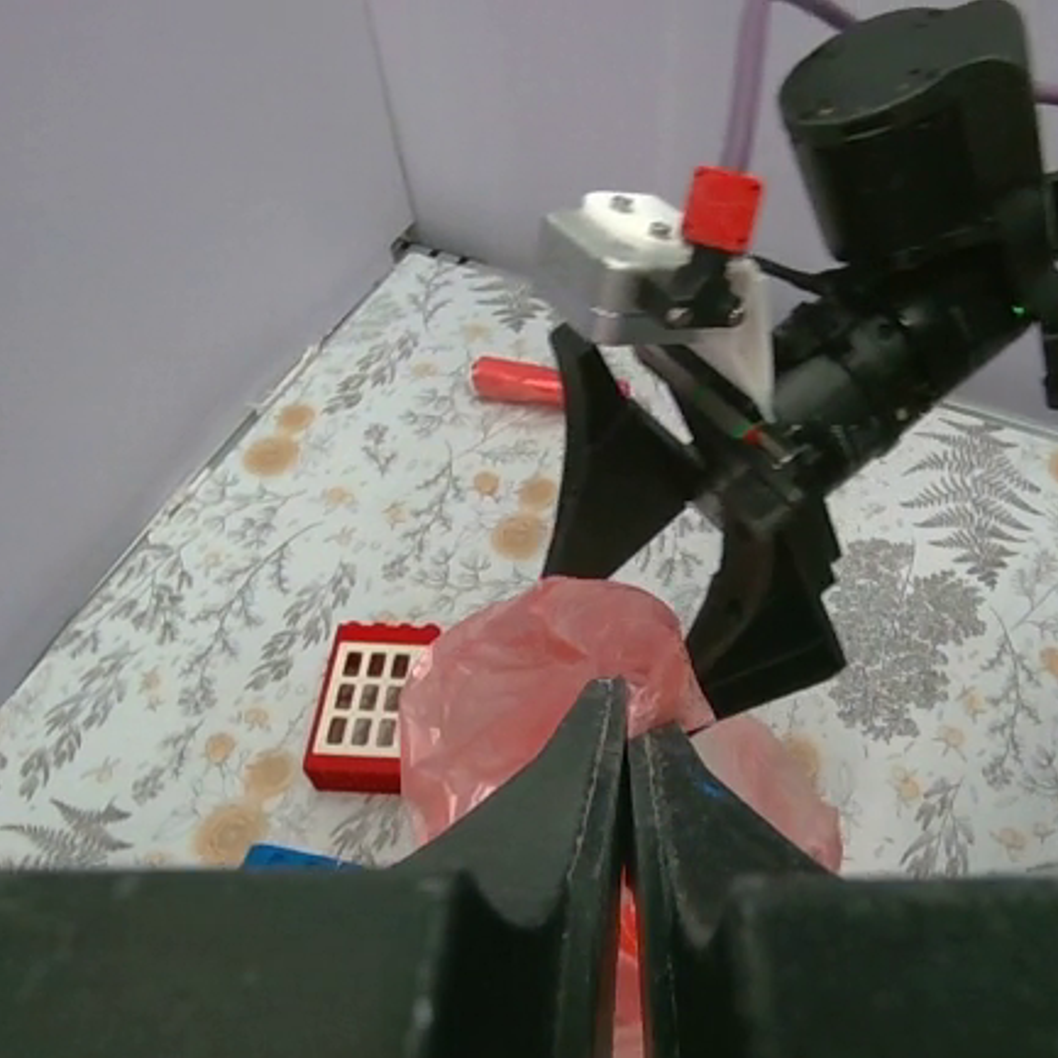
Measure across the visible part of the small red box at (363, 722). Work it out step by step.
Real size ~ 10.1 cm
Opposite edges: (347, 789), (389, 623)
Size in pixels = sqrt((389 - 347)**2 + (789 - 623)**2) = 171 px
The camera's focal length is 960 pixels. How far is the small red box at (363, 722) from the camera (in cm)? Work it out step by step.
Distance = focal length * real size / size in pixels = 960 * 10.1 / 171 = 56.7 cm
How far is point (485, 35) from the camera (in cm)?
70.9
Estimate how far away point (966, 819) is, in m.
0.552
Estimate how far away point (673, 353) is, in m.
0.309
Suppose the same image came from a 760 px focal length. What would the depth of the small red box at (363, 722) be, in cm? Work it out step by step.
Distance = focal length * real size / size in pixels = 760 * 10.1 / 171 = 44.9 cm
